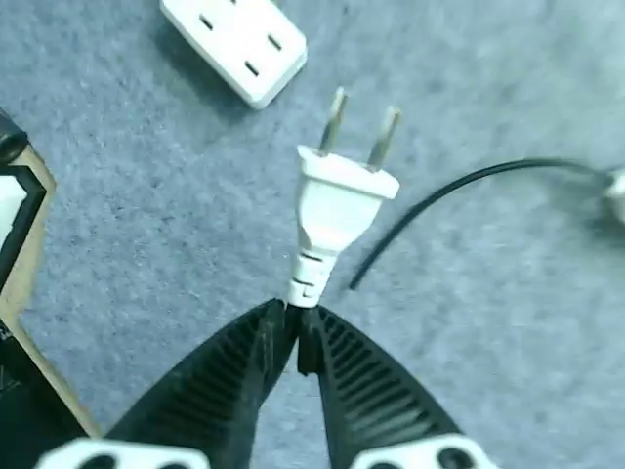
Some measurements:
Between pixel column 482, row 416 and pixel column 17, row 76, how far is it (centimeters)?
24.1 cm

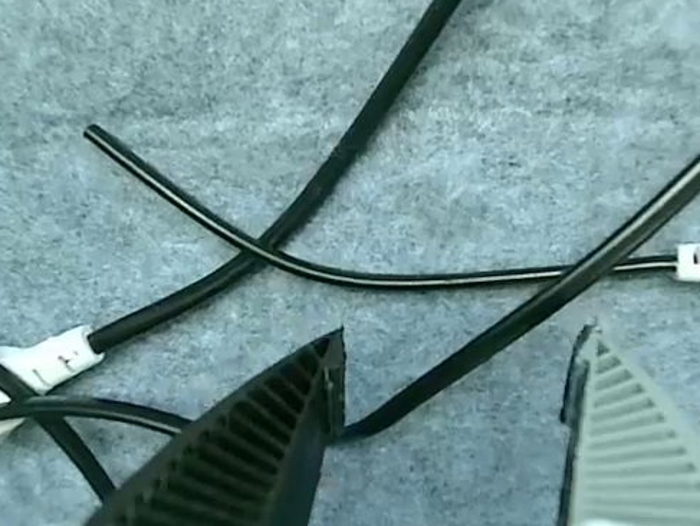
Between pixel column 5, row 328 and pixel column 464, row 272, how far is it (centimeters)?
11.0 cm

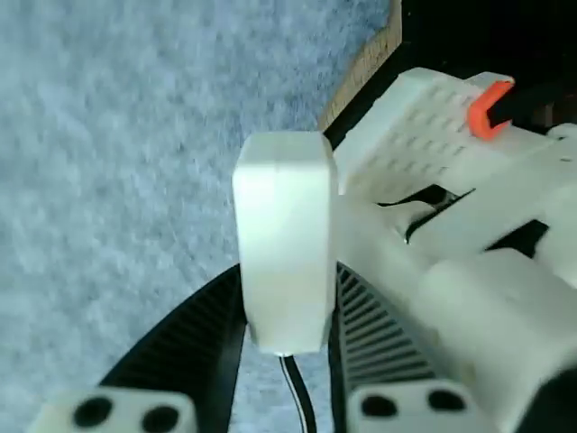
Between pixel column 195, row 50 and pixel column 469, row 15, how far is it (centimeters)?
10.0 cm

